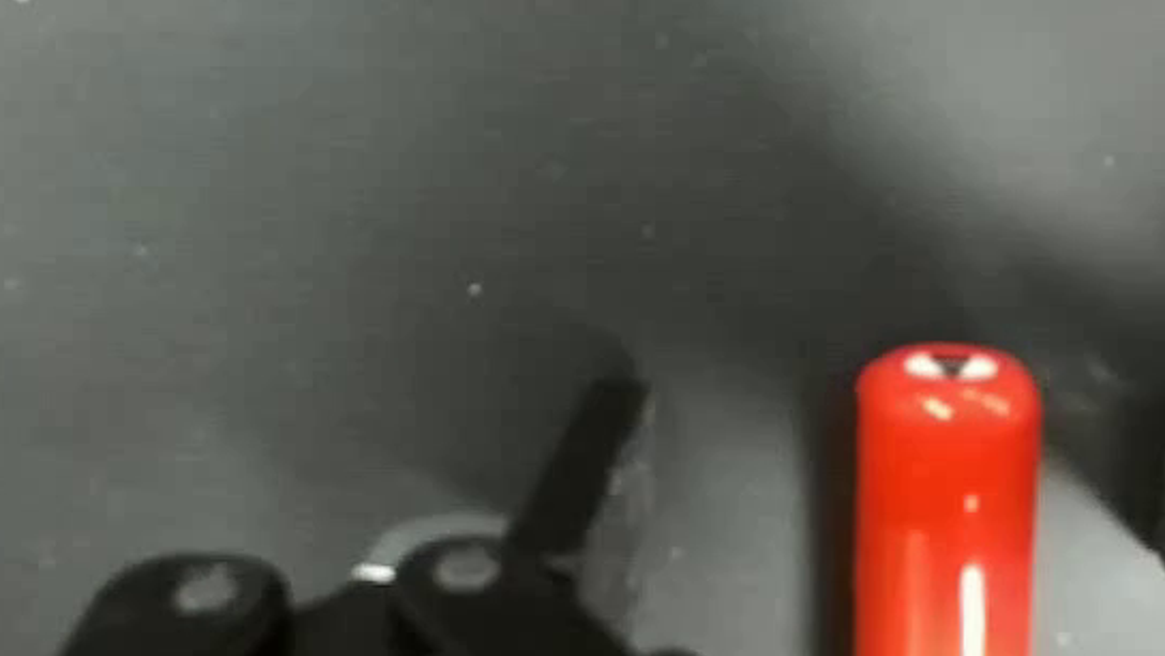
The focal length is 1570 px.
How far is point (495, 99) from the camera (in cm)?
15.8
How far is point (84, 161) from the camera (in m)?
0.16
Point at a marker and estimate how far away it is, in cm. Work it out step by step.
Location: (945, 552)
Edges: (854, 575), (1034, 578)
Apparent size = sqrt((1034 - 854)^2 + (578 - 575)^2) = 180 px
Actual size: about 1.8 cm
Distance from the camera = focal length * actual size / apparent size = 1570 * 1.8 / 180 = 15.7 cm
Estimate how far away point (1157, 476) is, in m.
0.17
